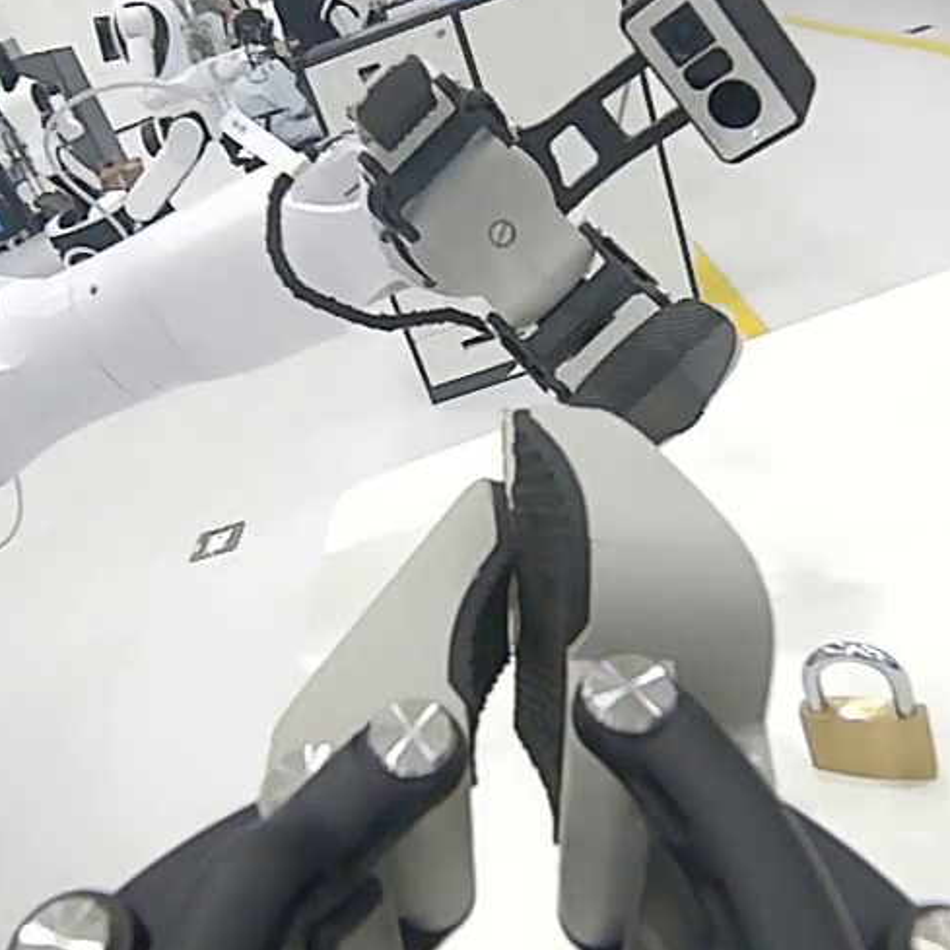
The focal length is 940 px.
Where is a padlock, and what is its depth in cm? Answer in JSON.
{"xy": [853, 737], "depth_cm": 33.4}
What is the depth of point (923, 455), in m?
0.493
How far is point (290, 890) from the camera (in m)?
0.070
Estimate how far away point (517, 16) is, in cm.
183.9
